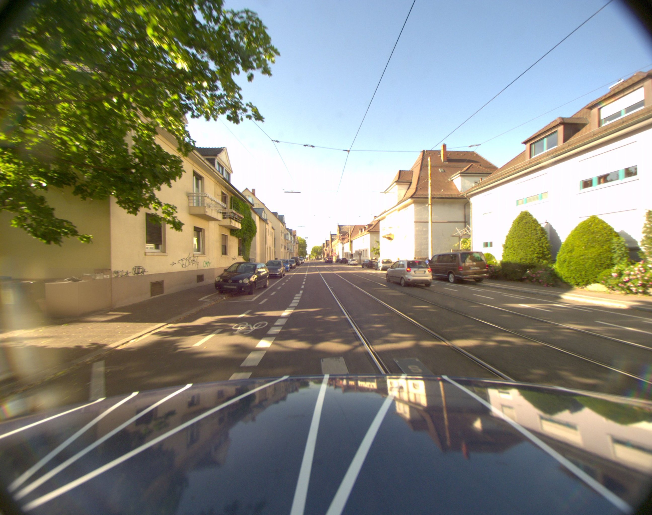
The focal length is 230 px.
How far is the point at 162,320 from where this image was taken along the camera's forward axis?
670cm

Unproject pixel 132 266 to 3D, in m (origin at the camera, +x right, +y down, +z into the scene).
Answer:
(-6.88, 0.22, 8.09)

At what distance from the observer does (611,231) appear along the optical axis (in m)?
9.91

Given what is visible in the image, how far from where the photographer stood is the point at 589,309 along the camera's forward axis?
7.38m

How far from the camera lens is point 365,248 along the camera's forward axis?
52338mm

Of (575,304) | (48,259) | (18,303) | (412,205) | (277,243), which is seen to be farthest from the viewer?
(277,243)

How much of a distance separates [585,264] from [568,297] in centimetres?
210

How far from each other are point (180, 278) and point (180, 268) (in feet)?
1.49

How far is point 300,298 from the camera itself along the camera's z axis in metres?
9.73

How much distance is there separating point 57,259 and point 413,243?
91.0 feet

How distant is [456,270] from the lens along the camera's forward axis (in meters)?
13.8

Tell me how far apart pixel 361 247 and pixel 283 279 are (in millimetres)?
39477

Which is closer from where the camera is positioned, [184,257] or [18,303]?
[18,303]

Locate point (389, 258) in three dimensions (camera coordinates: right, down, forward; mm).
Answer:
(9485, -296, 34879)

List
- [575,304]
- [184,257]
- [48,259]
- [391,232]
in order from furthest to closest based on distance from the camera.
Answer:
[391,232] → [184,257] → [575,304] → [48,259]

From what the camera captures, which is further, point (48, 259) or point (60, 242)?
point (48, 259)

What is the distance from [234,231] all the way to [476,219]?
2013 centimetres

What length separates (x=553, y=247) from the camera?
1336cm

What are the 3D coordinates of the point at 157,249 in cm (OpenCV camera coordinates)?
(-809, -51, 1088)

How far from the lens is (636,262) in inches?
392

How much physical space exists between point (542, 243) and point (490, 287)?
392 cm

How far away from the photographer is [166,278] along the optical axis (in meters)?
9.93
